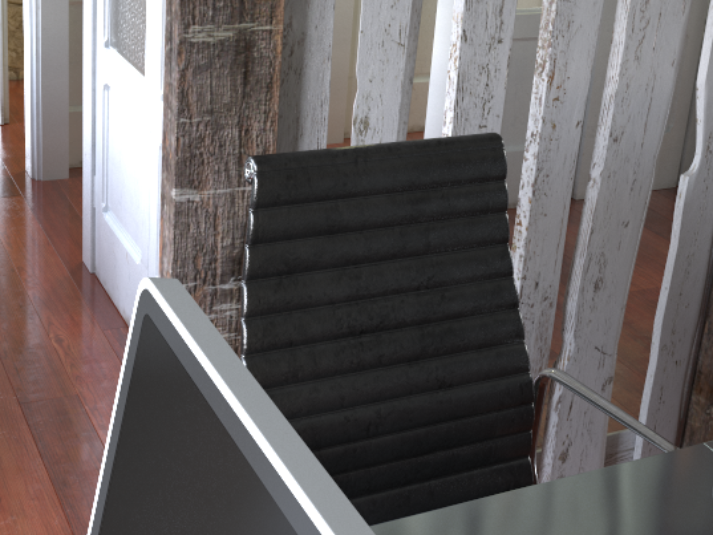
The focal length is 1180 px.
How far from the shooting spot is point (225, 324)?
205 cm

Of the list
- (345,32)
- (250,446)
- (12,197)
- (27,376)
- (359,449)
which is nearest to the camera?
(250,446)

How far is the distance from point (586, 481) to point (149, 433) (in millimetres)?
830

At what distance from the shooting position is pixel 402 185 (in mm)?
1724

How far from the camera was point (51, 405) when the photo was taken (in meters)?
2.89

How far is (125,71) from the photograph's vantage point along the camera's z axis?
302cm

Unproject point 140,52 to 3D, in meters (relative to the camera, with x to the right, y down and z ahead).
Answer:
(-0.55, -0.55, 2.94)

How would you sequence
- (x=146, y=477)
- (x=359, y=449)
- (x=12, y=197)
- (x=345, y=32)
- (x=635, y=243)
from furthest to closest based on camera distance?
(x=345, y=32), (x=12, y=197), (x=635, y=243), (x=359, y=449), (x=146, y=477)

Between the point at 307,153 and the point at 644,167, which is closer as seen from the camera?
the point at 307,153

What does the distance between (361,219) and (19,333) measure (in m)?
1.76

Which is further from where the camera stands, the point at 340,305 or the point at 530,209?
the point at 530,209

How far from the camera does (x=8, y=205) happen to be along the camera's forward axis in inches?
156

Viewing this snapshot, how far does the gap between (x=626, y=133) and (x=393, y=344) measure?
33.2 inches

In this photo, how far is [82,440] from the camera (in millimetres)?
2773

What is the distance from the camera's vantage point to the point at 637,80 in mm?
2307

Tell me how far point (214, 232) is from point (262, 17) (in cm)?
37

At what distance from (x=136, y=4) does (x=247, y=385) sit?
93.8 inches

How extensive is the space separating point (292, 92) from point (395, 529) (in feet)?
2.74

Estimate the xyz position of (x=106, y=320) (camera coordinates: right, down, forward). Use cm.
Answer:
(-70, 15, 330)

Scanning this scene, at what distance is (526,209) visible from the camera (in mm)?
2316

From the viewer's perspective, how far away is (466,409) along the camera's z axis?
6.03 feet

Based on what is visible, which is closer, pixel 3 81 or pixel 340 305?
pixel 340 305

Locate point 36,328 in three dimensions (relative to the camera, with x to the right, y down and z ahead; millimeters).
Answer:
(-876, 166, 3223)
